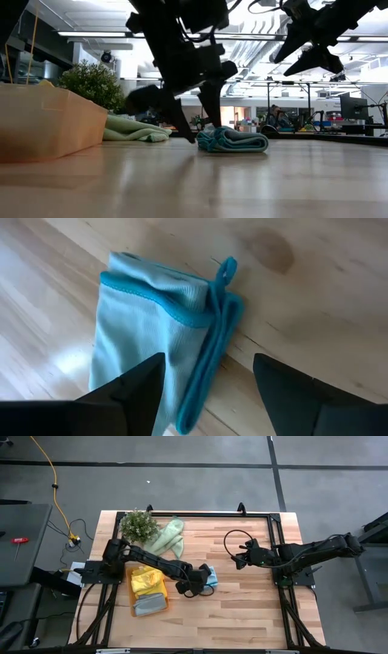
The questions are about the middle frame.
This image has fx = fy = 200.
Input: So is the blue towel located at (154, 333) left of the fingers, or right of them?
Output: left
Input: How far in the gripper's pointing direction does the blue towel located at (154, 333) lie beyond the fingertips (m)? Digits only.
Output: 0.018
